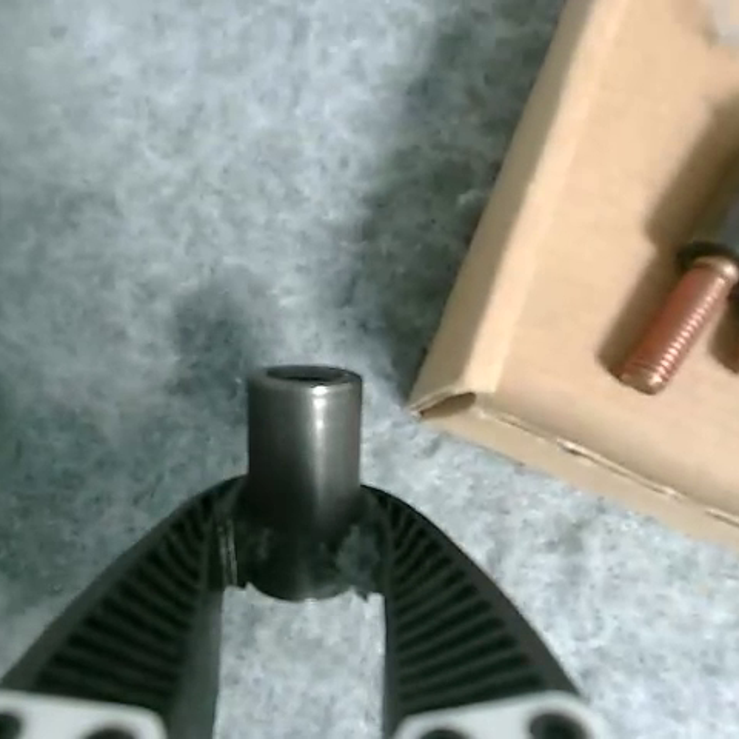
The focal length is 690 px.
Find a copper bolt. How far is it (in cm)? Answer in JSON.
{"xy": [701, 291], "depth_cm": 14.1}
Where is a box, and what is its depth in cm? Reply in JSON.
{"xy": [647, 100], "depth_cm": 15.9}
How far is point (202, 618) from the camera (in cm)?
9.3
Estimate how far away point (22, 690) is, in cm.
7.4
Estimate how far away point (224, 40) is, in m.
0.15
